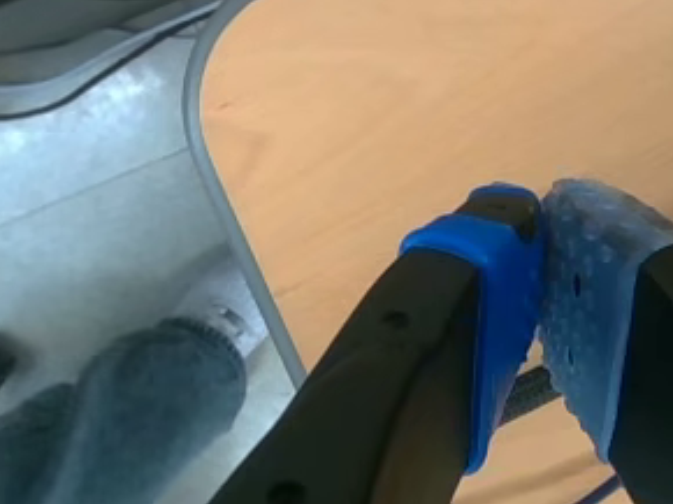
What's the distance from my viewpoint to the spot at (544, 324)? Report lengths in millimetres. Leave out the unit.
131
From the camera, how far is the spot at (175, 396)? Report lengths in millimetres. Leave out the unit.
991
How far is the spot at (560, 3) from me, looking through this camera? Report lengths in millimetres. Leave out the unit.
318
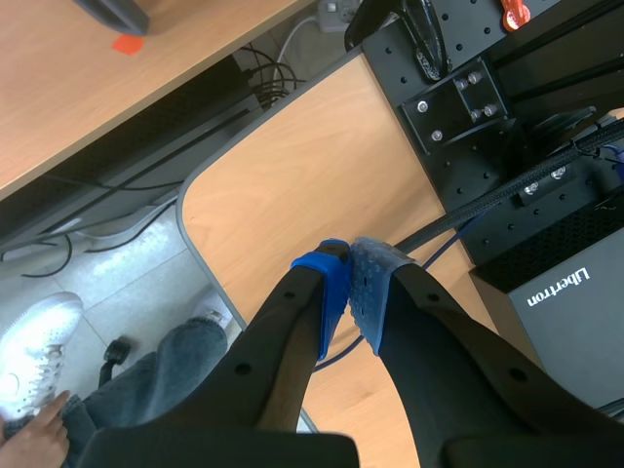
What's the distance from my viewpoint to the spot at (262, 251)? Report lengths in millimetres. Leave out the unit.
387
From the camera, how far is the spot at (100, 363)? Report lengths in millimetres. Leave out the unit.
1147
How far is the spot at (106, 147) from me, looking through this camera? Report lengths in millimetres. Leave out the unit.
520
